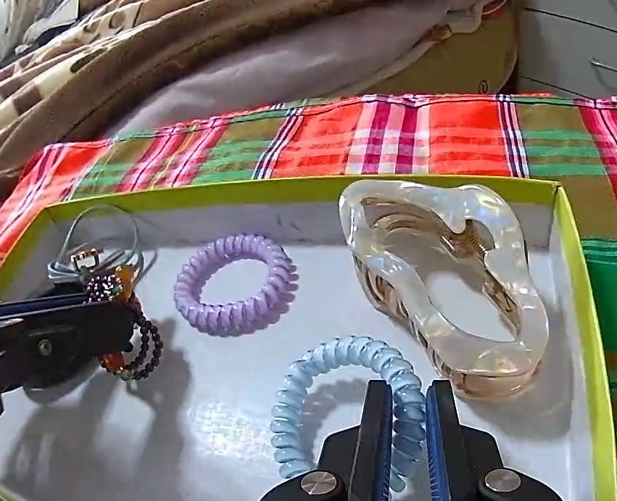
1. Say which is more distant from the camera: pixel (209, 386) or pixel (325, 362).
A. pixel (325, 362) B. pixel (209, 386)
B. pixel (209, 386)
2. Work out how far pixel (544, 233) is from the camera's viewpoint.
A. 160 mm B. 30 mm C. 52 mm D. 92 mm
A. 160 mm
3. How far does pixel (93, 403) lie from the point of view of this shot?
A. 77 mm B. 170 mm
B. 170 mm
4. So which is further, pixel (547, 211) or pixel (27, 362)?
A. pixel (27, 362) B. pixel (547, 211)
B. pixel (547, 211)
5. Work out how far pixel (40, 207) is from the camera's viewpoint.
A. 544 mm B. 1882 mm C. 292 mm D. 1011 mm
C. 292 mm
